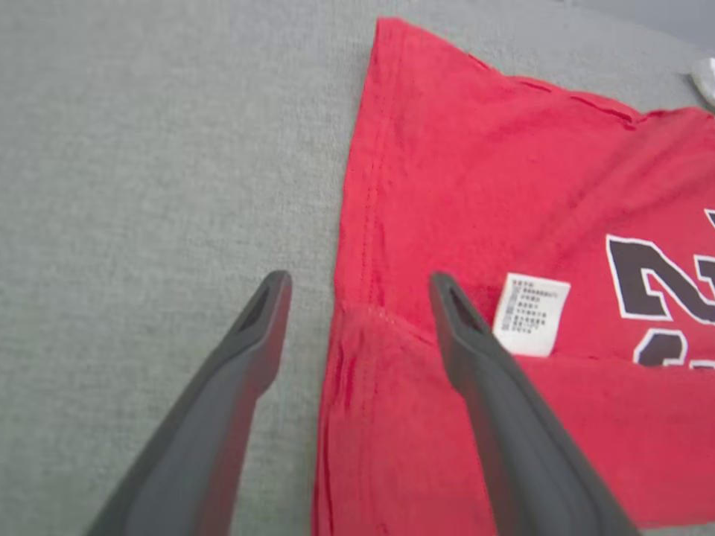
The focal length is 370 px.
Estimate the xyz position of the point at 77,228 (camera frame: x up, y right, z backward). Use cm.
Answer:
(1.7, -11.7, -15.4)

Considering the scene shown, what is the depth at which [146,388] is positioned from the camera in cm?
13.6

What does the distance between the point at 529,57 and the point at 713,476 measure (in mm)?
255

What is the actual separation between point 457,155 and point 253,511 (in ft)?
0.586

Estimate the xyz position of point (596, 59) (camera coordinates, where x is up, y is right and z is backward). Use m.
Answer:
(0.154, 0.176, -0.251)

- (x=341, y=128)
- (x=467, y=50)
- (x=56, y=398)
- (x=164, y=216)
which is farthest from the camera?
(x=467, y=50)

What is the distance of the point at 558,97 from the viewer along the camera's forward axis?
217mm

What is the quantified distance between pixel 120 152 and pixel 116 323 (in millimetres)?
81

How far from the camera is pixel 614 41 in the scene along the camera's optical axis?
27.0cm

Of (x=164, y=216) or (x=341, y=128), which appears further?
(x=341, y=128)

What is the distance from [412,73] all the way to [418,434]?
18.1 cm

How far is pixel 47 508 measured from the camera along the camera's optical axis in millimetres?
121

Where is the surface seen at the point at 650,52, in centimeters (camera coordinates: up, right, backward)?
(17.6, 23.9, -27.2)

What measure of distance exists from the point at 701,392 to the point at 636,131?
0.160 meters

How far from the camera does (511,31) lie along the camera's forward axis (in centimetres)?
25.0

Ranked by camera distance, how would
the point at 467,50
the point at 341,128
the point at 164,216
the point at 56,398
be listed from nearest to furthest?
1. the point at 56,398
2. the point at 164,216
3. the point at 341,128
4. the point at 467,50

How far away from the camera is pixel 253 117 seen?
186mm

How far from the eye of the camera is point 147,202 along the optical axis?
0.528 feet

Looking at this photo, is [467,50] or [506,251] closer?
[506,251]

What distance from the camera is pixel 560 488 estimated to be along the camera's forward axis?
53mm

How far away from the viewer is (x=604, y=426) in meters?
0.144

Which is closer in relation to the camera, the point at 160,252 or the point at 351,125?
the point at 160,252
